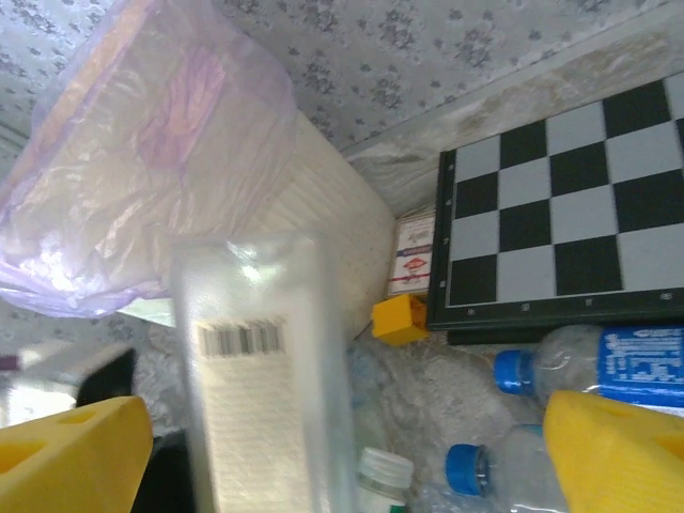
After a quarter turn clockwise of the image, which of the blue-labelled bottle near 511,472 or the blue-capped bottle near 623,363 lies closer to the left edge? the blue-labelled bottle
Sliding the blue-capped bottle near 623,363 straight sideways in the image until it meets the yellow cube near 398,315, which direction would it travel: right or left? left
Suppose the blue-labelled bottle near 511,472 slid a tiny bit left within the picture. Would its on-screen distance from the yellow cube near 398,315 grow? no
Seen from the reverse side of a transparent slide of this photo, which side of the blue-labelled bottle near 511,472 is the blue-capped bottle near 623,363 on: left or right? left
